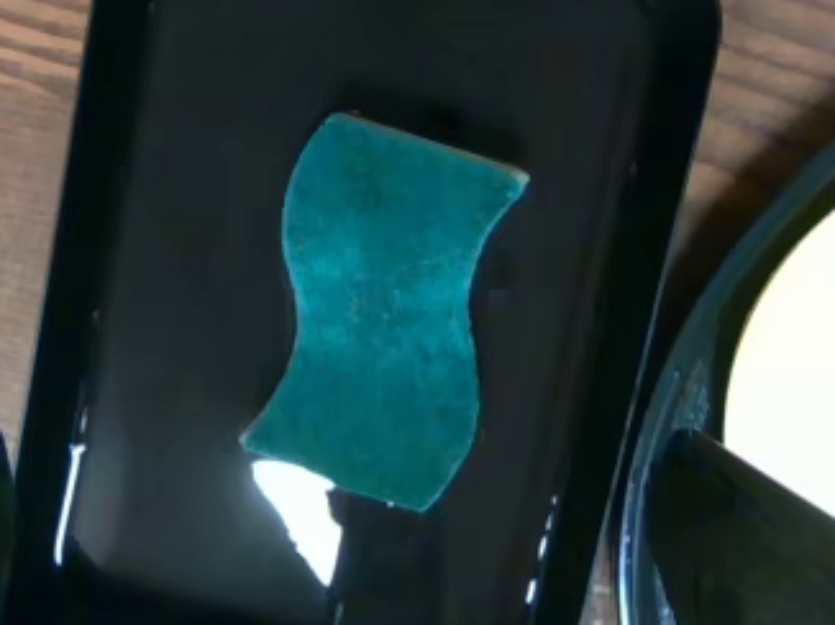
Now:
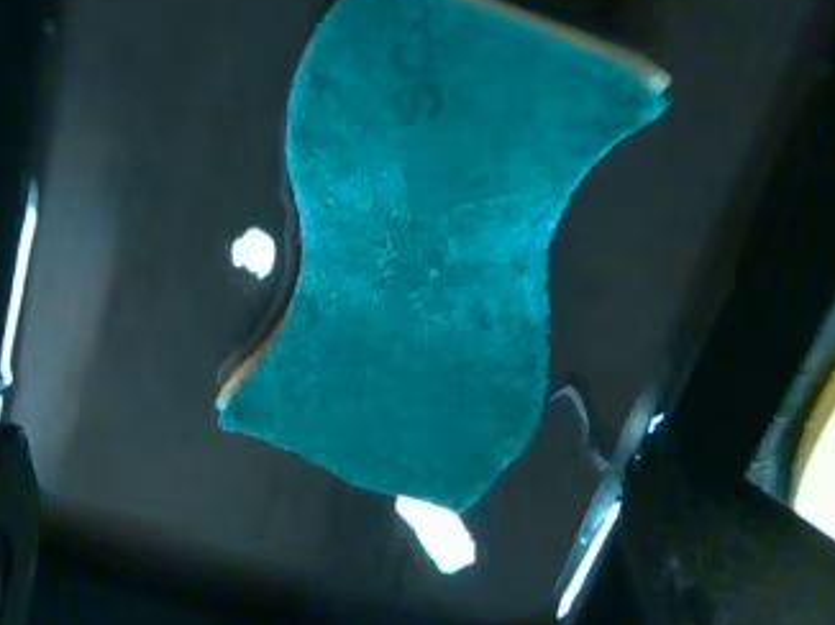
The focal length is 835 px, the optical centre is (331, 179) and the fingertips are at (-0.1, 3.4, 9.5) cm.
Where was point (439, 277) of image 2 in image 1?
[391, 319]
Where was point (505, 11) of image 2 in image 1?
[416, 138]
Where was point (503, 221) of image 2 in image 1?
[431, 278]
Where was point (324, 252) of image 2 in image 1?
[311, 312]
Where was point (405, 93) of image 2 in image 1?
[357, 193]
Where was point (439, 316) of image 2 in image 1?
[393, 349]
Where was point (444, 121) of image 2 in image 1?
[383, 210]
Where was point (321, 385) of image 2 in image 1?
[314, 413]
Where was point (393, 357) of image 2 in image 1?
[363, 385]
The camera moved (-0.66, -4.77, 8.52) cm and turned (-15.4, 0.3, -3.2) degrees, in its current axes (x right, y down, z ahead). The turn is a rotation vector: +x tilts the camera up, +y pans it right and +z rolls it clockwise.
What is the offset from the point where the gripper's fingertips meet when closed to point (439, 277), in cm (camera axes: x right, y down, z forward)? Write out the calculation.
Match in image 1: (391, 319)
Lens distortion: small
Corrected for the turn = (391, 319) rotated by (15.4, -0.3, 3.2) degrees = (384, 96)
Parallax in y = 96 - 277 = -181 px
Pixels from centre = 96 - 179 = -83 px
Depth = (focal length × move down - pixels from centre × move ahead) / parallax = (835 × (-4.77) - (-83) × 8.52) / (-181) = (-3982.95 - (-707.16)) / (-181) = -3275.79 / (-181) = 18.1 cm
Right of the camera = (x - centre x) × depth / focal length = (439 - 331) × 18.1 / 835 = 2.3 cm
Down from the camera = (y - centre y) × depth / focal length = (277 - 179) × 18.1 / 835 = 2.1 cm
From the fingertips = (right, down, depth) - fingertips = (2.3, 2.1, 18.1) - (-0.1, 3.4, 9.5) = (2.4, -1.3, 8.6) cm
Between the fingers? no
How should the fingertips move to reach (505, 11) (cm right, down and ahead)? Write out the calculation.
Match in image 1: (416, 138)
Lens distortion: small
Corrected for the turn = (416, 138) rotated by (15.4, -0.3, 3.2) degrees = (425, -90)
Parallax in y = -90 - 11 = -101 px
Pixels from centre = -90 - 179 = -269 px
Depth = (focal length × move down - pixels from centre × move ahead) / parallax = (835 × (-4.77) - (-269) × 8.52) / (-101) = (-3982.95 - (-2291.88)) / (-101) = -1691.07 / (-101) = 16.7 cm
Right of the camera = (x - centre x) × depth / focal length = (505 - 331) × 16.7 / 835 = 3.5 cm
Down from the camera = (y - centre y) × depth / focal length = (11 - 179) × 16.7 / 835 = -3.4 cm
From the fingertips = (right, down, depth) - fingertips = (3.5, -3.4, 16.7) - (-0.1, 3.4, 9.5) = (3.6, -6.8, 7.2) cm
Between the fingers? no
